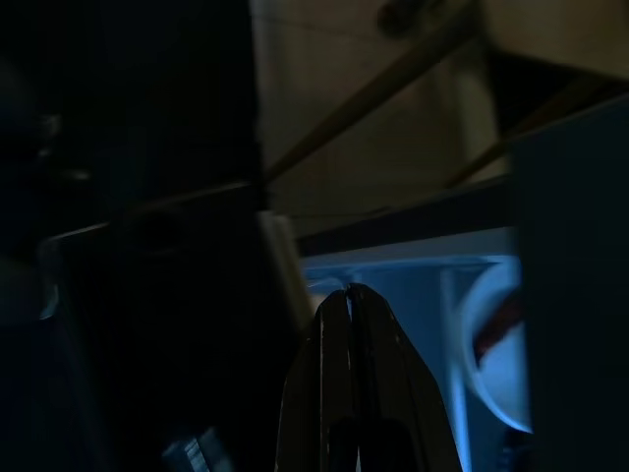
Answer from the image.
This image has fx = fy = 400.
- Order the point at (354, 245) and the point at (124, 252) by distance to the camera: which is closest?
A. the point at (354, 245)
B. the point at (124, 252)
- B
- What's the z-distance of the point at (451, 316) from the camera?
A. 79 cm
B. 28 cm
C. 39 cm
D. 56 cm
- C
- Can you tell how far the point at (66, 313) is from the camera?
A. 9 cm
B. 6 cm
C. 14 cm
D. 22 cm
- A
